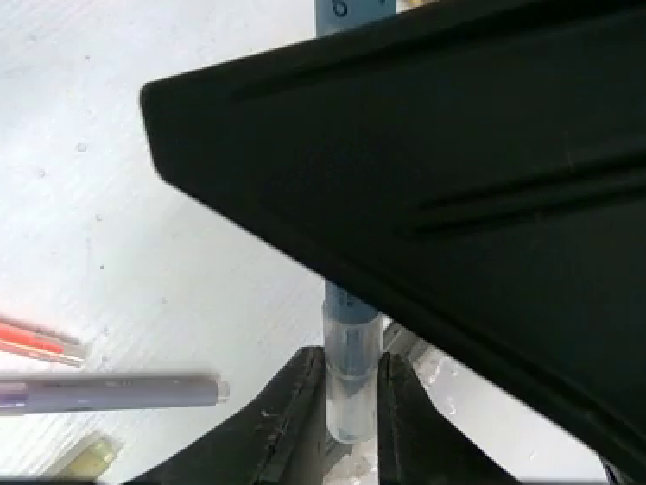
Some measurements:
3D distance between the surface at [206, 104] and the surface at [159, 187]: 19.8 cm
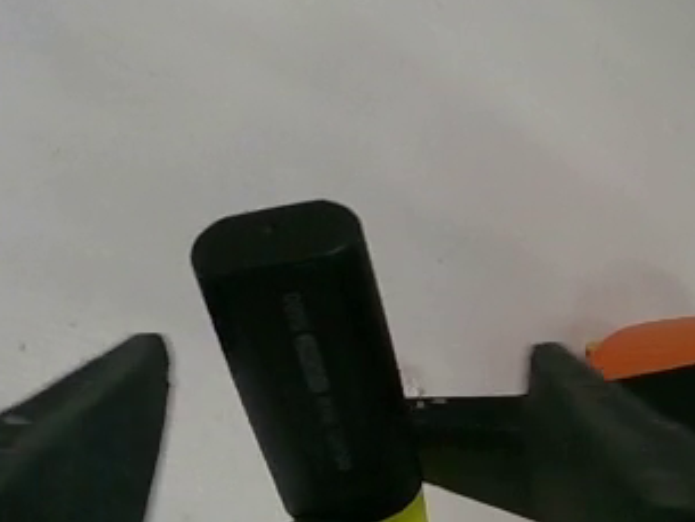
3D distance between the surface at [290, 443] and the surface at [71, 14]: 26.0 cm
